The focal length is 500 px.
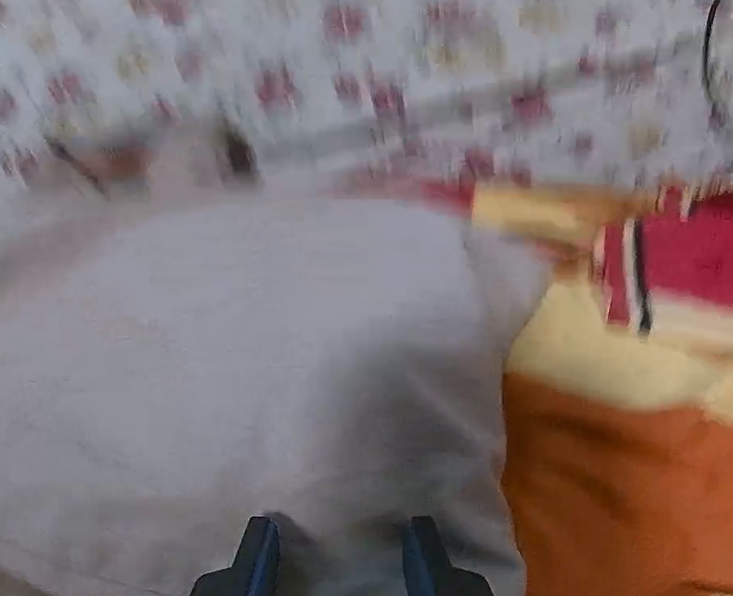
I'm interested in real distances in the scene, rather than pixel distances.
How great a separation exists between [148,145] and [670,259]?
1.019 feet

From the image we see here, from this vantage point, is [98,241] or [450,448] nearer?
[450,448]

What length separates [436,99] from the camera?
0.284 m

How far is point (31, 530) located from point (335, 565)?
4.12 inches

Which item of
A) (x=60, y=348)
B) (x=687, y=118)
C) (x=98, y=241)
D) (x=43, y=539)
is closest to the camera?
(x=43, y=539)

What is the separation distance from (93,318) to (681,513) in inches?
8.95

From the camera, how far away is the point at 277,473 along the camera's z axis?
12.3cm

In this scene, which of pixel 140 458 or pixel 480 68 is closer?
pixel 140 458

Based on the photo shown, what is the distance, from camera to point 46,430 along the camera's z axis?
142 mm

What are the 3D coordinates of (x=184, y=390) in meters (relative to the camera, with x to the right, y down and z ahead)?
(-0.057, 0.028, 0.146)

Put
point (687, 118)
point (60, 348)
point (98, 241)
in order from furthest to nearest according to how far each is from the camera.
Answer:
point (687, 118) → point (98, 241) → point (60, 348)

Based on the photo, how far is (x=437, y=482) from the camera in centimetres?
11.8

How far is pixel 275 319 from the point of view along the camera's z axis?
6.50 inches

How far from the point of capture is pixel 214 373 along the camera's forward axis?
0.150m

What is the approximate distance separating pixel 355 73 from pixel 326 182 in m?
0.072

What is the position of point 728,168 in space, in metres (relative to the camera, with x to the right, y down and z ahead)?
(0.253, -0.106, 0.278)

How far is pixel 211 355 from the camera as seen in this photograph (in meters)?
0.156

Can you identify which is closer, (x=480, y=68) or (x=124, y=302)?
(x=124, y=302)

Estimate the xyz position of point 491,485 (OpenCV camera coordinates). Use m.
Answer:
(0.033, 0.047, 0.119)

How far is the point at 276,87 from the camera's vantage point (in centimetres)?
28.8

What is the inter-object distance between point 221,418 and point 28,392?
87mm

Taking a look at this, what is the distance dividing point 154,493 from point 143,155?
23.5cm

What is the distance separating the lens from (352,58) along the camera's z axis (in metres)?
0.282
